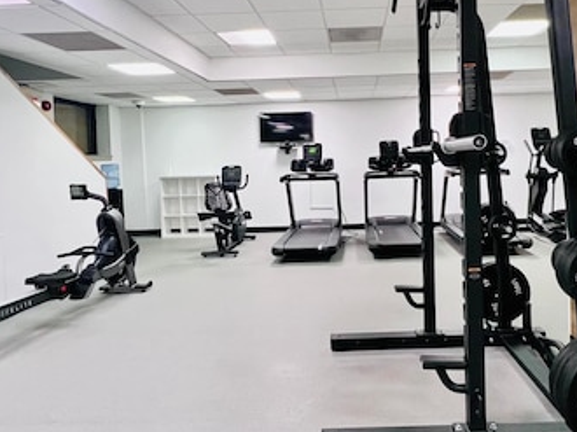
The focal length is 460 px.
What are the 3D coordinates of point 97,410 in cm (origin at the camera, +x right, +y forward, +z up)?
(-112, 307, -115)

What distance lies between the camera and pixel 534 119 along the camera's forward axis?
8.78 metres

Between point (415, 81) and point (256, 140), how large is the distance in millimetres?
3823

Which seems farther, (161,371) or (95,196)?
(95,196)

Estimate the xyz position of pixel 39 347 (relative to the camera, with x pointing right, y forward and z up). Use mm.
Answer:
(-2033, 4262, -1057)

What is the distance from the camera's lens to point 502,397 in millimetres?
2797

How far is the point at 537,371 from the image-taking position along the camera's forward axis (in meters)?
2.69

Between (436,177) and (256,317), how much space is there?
7.16m

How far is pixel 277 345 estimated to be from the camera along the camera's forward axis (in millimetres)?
3853

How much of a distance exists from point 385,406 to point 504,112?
7936 mm

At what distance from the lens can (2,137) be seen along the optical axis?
5233 millimetres

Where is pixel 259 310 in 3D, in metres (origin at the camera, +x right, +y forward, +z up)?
(-0.25, 4.84, -0.93)

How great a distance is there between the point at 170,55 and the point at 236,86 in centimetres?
221

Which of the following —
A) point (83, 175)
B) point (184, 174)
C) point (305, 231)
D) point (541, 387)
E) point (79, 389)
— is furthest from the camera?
point (184, 174)

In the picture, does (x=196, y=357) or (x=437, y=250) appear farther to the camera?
(x=437, y=250)

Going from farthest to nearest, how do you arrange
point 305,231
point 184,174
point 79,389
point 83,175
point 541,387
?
point 184,174
point 305,231
point 83,175
point 79,389
point 541,387

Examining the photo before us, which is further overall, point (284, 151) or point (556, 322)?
point (284, 151)

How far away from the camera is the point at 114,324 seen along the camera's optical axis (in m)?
4.72

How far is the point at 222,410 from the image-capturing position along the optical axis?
9.59ft

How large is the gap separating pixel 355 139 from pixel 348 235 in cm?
212

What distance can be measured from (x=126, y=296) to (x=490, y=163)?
14.8ft

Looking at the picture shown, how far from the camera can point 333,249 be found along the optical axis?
6948 mm

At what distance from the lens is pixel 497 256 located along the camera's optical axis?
2.99m
